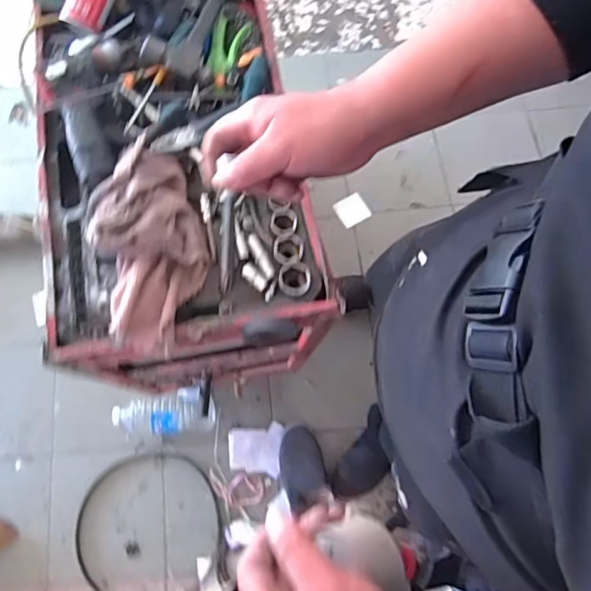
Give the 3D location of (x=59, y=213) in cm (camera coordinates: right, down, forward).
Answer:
(-33.9, -11.8, 67.1)

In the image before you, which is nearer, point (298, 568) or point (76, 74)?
point (298, 568)

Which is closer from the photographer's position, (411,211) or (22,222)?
(22,222)

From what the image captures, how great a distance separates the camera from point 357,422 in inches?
55.73

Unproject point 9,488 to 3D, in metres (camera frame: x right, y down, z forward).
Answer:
(-0.754, 0.501, 1.294)

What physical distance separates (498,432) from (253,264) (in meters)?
0.453

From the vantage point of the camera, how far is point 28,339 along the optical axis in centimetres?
135.3

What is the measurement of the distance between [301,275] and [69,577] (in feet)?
3.537

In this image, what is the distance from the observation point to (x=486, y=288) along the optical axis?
31.2cm

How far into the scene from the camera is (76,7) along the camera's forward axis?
67.3 centimetres

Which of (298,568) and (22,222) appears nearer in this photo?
(298,568)

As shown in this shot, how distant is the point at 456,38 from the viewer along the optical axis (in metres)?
0.359

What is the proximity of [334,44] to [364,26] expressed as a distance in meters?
0.125

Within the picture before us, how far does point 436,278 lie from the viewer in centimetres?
37.1

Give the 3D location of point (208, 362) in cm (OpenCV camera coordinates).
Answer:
(-17.1, 12.2, 96.5)

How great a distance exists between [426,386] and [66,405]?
1.243m

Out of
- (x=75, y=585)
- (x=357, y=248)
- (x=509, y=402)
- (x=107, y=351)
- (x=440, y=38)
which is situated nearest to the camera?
(x=509, y=402)

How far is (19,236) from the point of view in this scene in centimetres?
131.4

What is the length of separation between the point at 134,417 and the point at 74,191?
0.729 metres

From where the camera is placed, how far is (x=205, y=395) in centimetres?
117.1

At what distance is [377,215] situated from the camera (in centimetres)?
157.2

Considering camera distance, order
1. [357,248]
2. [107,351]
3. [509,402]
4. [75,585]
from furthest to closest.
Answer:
[357,248] > [75,585] > [107,351] > [509,402]

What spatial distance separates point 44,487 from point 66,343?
2.875 ft
